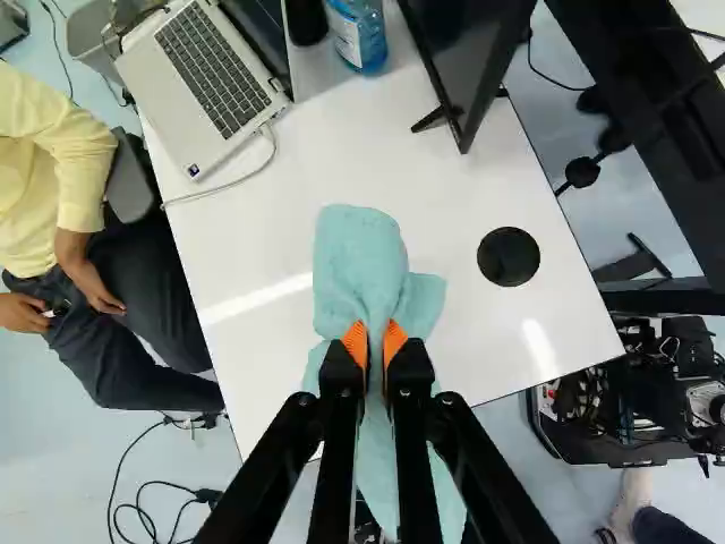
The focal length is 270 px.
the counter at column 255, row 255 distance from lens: 445 mm
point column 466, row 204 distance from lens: 415 mm
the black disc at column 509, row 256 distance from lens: 402 mm
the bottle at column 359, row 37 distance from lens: 375 mm
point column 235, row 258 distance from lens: 448 mm
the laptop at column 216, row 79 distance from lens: 460 mm
